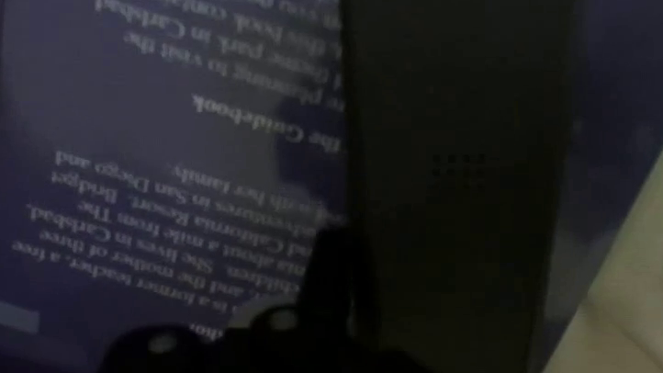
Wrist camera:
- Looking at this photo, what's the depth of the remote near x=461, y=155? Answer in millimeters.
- The remote near x=461, y=155 sits about 136 millimeters away.
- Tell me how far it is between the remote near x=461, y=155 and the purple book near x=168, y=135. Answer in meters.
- About 0.066 meters, straight-line.
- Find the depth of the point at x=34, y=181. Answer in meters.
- About 0.167 meters from the camera.
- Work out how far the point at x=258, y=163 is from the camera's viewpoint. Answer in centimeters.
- That's 15.5 centimeters.
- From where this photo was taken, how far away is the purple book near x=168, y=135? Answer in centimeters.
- I'd estimate 15.5 centimeters.
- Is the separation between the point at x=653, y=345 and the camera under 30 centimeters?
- Yes.
